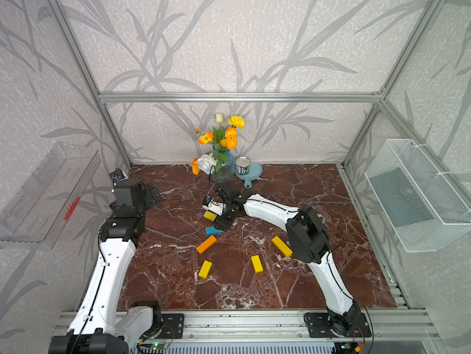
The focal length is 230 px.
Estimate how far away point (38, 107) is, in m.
0.69
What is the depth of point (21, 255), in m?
0.64
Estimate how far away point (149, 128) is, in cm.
110.2
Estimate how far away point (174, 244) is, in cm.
94.0
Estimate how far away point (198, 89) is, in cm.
95.7
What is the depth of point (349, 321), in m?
0.64
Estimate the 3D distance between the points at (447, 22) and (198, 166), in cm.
91.8
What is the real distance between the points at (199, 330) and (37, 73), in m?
0.95
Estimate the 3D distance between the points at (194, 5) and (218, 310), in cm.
102.2
